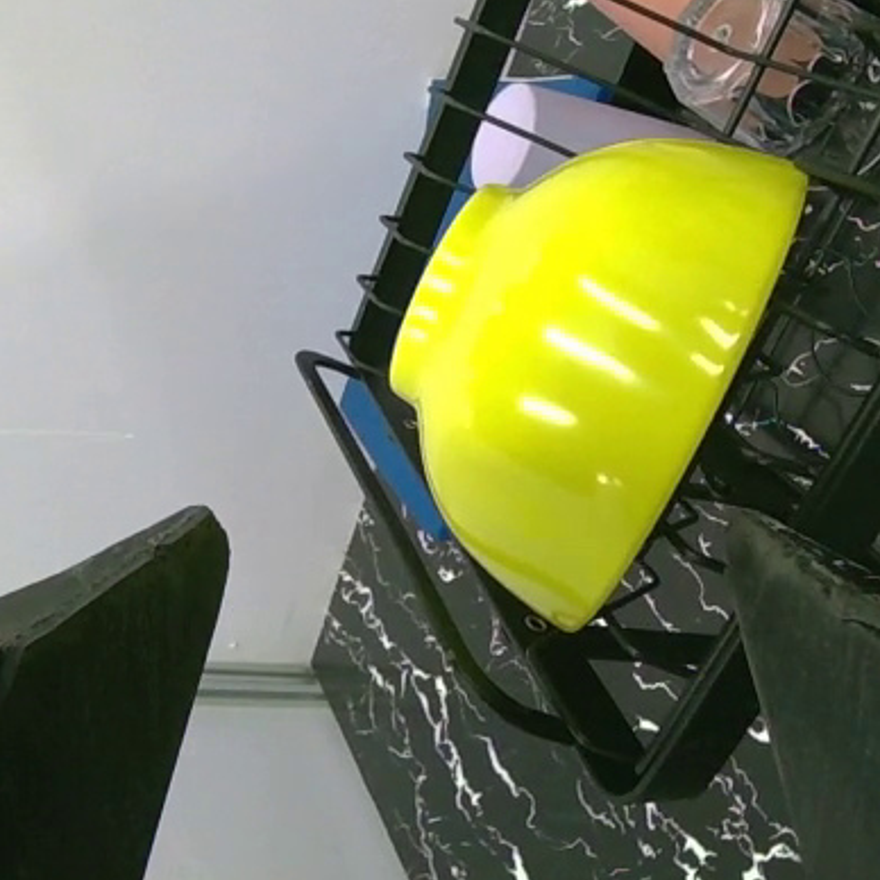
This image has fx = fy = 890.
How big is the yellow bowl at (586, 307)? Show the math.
Physical span: about 9.1 cm
Edges: (467, 548), (669, 142)
Apparent span = sqrt((669 - 467)^2 + (548 - 142)^2) = 453 px
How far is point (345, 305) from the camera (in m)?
0.81
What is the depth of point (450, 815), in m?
0.65
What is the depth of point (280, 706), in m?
0.88
